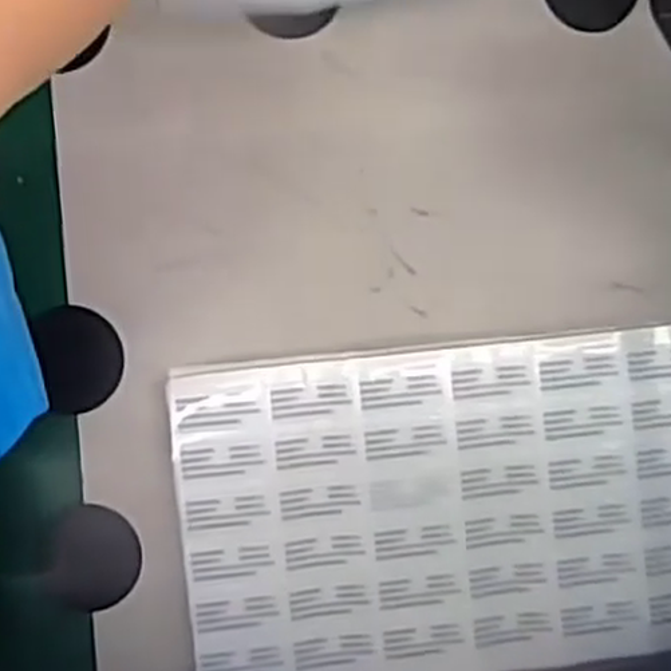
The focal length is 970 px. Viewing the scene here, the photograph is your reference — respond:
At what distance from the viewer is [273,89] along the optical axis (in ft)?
1.155

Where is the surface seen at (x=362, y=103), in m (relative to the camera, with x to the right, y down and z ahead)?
(0.010, -0.084, 0.352)

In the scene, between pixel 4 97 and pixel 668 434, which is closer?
pixel 4 97

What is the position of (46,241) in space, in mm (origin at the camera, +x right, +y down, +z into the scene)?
(-102, -33, 348)

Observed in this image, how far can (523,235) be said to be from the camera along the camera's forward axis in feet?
1.180

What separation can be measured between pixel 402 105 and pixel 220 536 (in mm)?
168

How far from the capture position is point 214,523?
34.3cm

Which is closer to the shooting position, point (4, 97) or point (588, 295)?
point (4, 97)

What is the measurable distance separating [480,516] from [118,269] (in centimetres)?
15.7

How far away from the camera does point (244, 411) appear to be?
0.341m

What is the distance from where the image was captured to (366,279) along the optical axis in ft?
1.164

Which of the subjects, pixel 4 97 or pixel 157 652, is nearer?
pixel 4 97

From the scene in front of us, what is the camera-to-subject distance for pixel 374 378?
0.343 m

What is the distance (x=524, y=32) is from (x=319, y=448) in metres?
0.168

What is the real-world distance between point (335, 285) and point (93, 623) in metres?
0.150

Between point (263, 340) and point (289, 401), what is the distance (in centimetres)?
2.7

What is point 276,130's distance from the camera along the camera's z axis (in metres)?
0.353

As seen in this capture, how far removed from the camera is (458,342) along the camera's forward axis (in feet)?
1.160

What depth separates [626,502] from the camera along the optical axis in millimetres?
349

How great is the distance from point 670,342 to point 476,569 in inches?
4.27

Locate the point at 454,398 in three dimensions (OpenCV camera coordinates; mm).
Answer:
(43, 22, 345)
